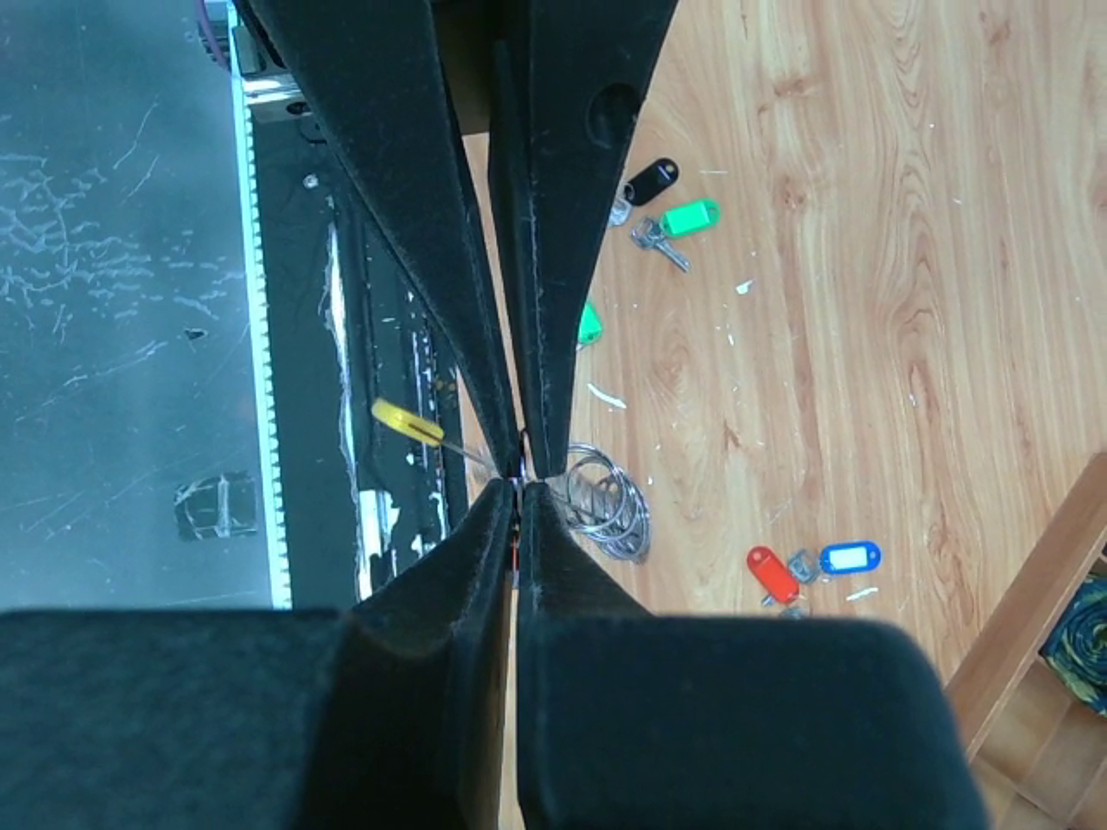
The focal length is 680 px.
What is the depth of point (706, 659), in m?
0.03
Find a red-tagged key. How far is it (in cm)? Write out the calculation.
Position in the image: (767, 566)
Edge pixels: (752, 549), (793, 600)
Size in the image = sqrt((793 - 752)^2 + (600 - 549)^2) = 65 px
Physical size: about 4.9 cm
Depth = focal length * physical size / size in the image = 680 * 4.9 / 65 = 51.3 cm
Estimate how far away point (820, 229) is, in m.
0.53
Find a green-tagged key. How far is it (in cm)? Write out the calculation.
Position in the image: (694, 217)
Edge pixels: (661, 226), (717, 210)
Size in the image = sqrt((717 - 661)^2 + (226 - 210)^2) = 58 px
Physical size: about 4.7 cm
Depth = focal length * physical size / size in the image = 680 * 4.7 / 58 = 55.1 cm
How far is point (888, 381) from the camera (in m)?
0.53
